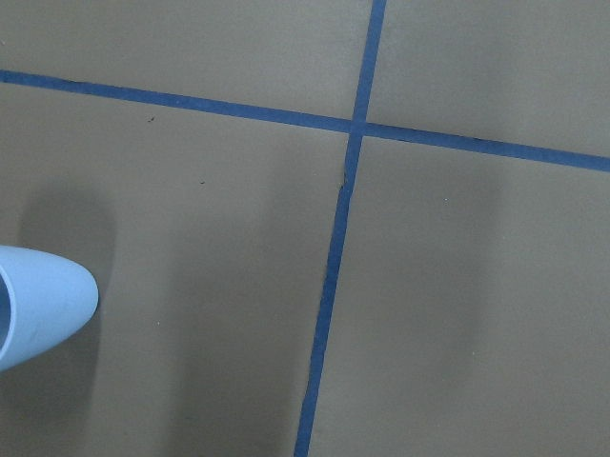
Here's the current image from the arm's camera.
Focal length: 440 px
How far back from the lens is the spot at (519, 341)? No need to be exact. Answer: about 32cm
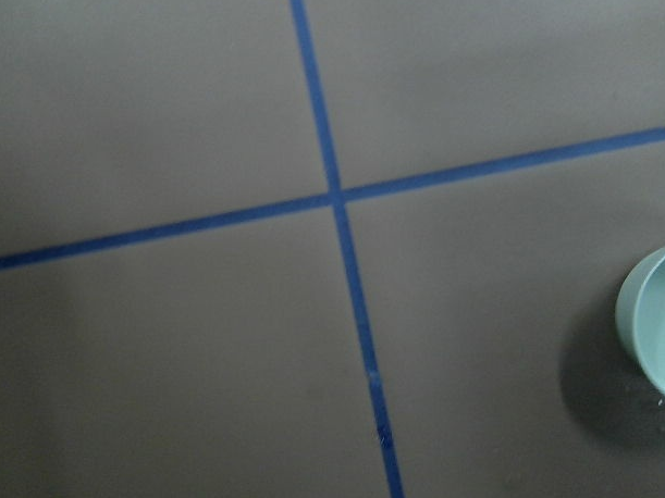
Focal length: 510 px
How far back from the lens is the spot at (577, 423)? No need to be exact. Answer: about 36cm
